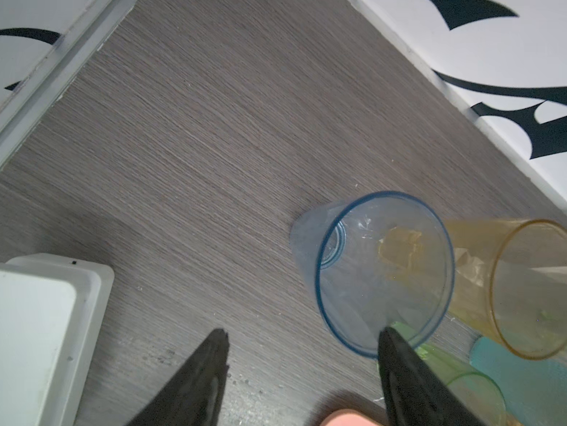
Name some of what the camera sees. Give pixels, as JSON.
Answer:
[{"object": "blue glass", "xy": [385, 275]}]

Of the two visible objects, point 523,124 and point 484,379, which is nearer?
point 484,379

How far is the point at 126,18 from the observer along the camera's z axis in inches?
9.17

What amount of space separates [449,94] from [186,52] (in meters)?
0.326

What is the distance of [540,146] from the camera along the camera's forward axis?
30.7 centimetres

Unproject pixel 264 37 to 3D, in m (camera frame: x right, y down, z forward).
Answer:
(-0.020, -0.174, 0.253)

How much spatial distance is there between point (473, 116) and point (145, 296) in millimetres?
454

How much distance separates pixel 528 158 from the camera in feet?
1.086

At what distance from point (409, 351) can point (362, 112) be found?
0.253 m

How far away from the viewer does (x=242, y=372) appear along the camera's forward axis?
25.6 centimetres

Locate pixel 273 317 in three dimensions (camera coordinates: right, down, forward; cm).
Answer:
(-0.9, 10.1, 26.0)

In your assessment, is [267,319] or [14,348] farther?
[267,319]

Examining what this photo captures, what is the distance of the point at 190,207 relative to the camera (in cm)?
24.5

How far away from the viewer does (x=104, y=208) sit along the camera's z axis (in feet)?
0.767

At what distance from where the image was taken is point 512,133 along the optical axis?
1.035 feet

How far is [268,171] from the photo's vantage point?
25.6cm

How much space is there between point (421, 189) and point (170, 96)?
0.293m

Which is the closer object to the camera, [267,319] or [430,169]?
[267,319]
